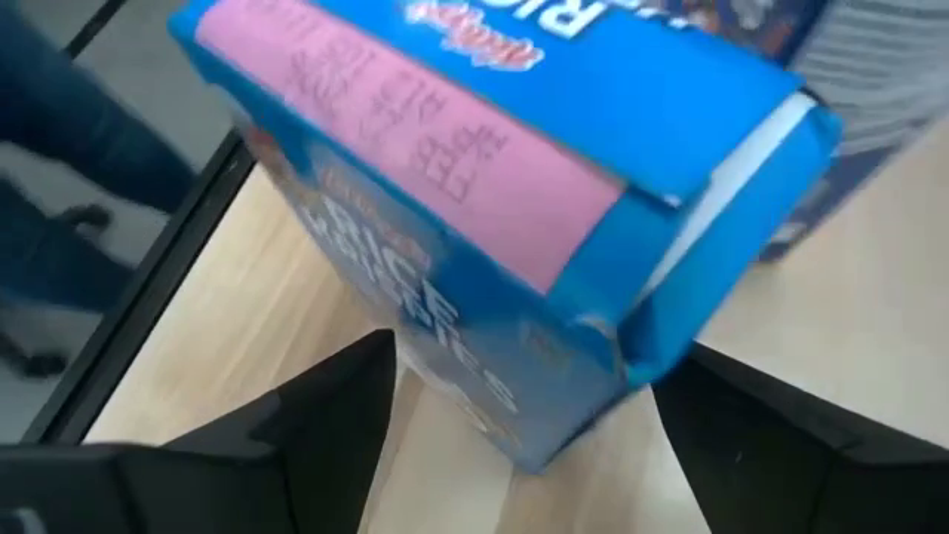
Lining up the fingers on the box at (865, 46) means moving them 0.050 m to the right and 0.062 m up.
